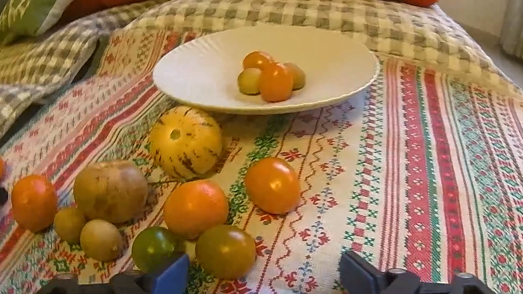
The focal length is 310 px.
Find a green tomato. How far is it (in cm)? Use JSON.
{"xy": [224, 250], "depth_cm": 15.2}
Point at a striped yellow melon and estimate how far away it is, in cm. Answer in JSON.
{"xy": [185, 139], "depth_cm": 19.8}
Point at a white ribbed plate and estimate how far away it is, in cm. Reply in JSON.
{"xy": [199, 74], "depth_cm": 29.7}
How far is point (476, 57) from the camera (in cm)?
29.7
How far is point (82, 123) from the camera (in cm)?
29.2
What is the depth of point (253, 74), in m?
0.275
